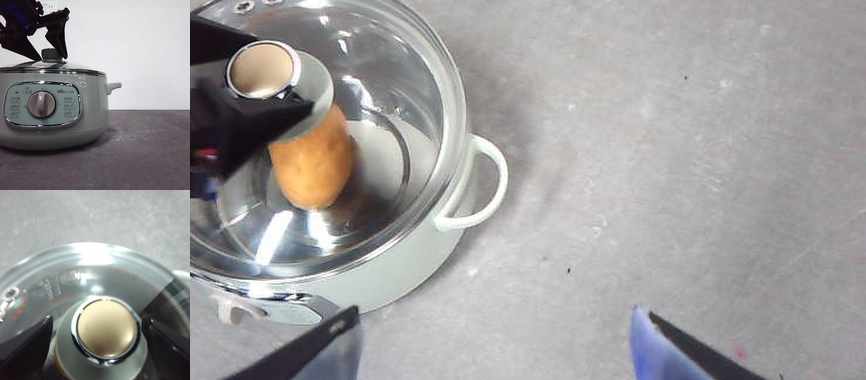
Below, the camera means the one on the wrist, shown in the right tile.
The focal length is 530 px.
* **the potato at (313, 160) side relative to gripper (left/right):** left
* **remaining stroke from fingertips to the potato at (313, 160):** 26.7 cm
